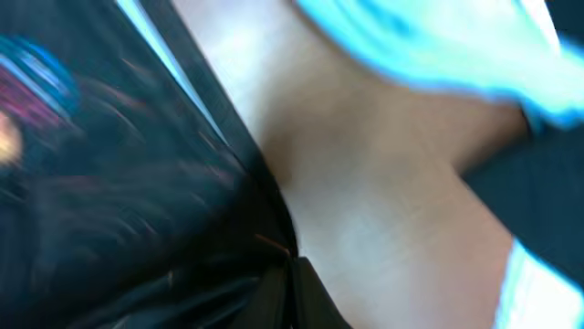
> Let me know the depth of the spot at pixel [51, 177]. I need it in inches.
About 7.8 inches.
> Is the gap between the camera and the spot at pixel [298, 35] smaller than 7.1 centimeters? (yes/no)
No.
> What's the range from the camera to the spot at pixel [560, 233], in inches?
About 8.2 inches.
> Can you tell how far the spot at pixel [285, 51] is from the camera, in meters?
About 0.175 meters.
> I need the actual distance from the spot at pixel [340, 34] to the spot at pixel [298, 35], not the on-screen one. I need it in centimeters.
About 2.7 centimeters.
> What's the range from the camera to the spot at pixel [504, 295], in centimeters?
About 23.2 centimeters.
